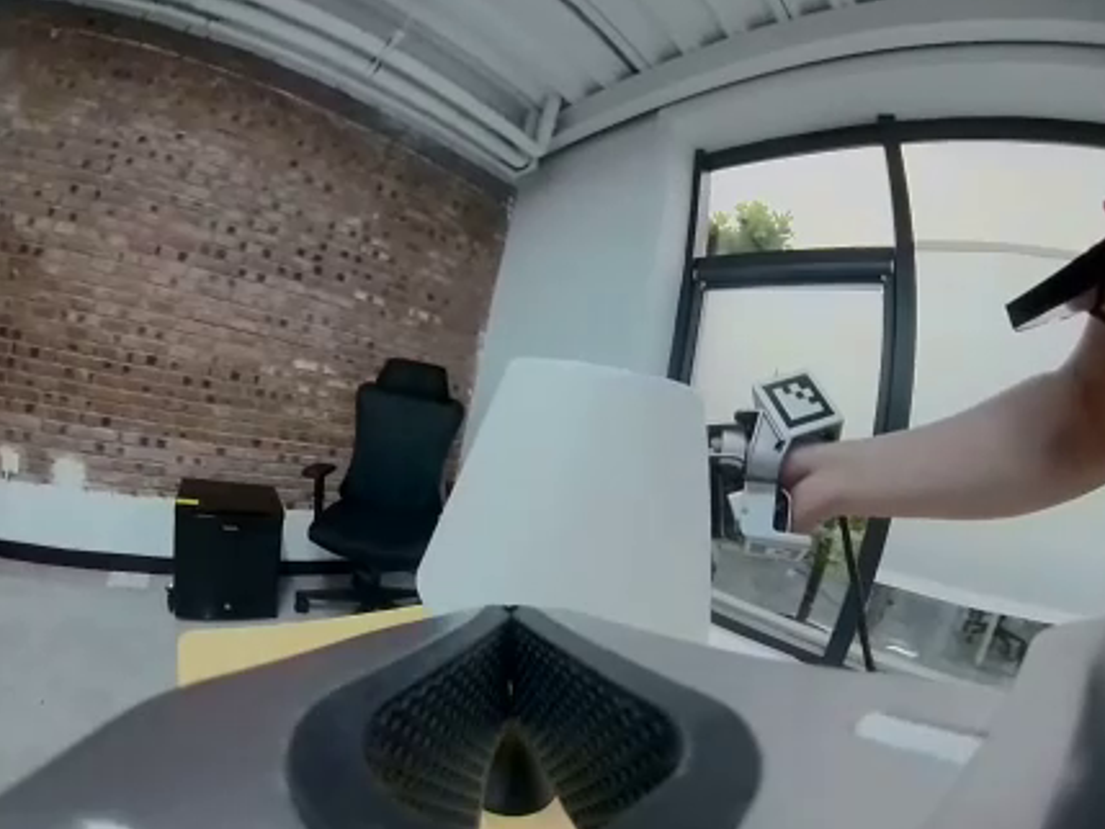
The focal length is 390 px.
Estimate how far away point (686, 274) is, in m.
1.673
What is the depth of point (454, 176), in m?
2.116
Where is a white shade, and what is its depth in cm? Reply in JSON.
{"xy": [583, 498], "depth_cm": 20.0}
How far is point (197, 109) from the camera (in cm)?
121.9
